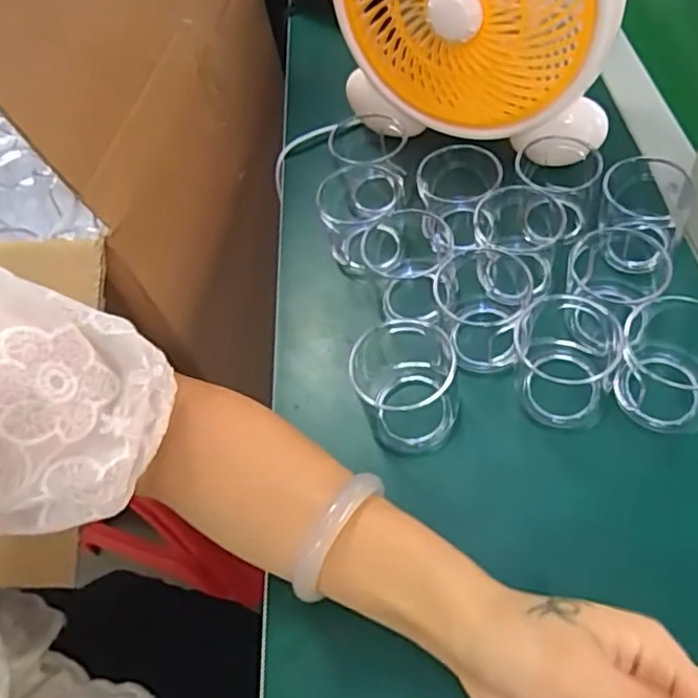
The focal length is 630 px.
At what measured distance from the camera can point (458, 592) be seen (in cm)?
26.5

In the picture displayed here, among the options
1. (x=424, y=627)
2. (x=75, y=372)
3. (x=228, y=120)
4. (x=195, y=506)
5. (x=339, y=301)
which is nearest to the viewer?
(x=424, y=627)

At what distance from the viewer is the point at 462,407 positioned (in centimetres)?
38.6

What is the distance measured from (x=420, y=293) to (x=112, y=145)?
8.56 inches

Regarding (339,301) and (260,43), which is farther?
(260,43)

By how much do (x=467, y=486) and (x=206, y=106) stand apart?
0.366 metres

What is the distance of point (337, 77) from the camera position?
0.711 m

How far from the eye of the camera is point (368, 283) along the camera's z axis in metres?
0.449

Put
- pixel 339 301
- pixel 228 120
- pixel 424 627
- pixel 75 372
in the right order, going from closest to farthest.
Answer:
pixel 424 627 < pixel 75 372 < pixel 339 301 < pixel 228 120

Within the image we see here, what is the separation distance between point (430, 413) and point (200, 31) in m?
0.355

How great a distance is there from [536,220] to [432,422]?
186mm

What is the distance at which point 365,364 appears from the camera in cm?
40.6

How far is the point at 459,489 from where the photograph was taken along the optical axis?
1.187 feet

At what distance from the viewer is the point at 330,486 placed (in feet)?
1.095

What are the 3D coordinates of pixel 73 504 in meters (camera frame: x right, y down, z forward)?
(-0.123, 0.068, 0.319)

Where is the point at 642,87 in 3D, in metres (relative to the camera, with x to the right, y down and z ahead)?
(0.259, -0.230, 0.501)

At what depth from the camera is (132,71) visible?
16.48 inches

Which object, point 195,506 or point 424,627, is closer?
point 424,627

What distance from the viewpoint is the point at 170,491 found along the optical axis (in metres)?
0.358

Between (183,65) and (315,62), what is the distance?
0.279 meters

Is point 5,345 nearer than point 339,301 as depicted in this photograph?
Yes

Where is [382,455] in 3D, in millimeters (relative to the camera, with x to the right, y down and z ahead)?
(23, 60, 380)

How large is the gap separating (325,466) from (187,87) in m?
0.318
